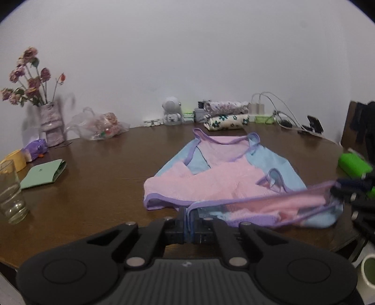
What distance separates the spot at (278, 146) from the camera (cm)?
About 43.9cm
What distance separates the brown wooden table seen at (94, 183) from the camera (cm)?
About 32.8cm
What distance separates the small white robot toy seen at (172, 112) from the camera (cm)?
About 78.2cm
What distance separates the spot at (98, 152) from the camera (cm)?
About 51.7cm
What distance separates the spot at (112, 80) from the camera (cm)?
About 73.5cm
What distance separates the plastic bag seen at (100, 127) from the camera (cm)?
About 66.4cm
